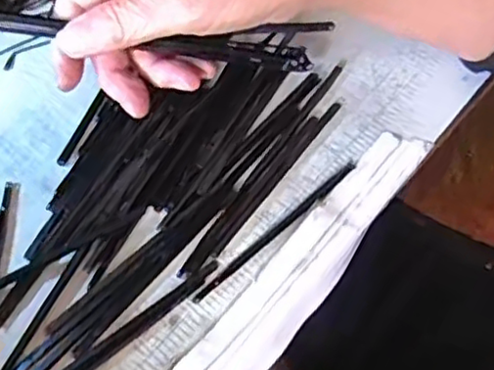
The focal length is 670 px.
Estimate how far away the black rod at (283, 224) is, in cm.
30.0
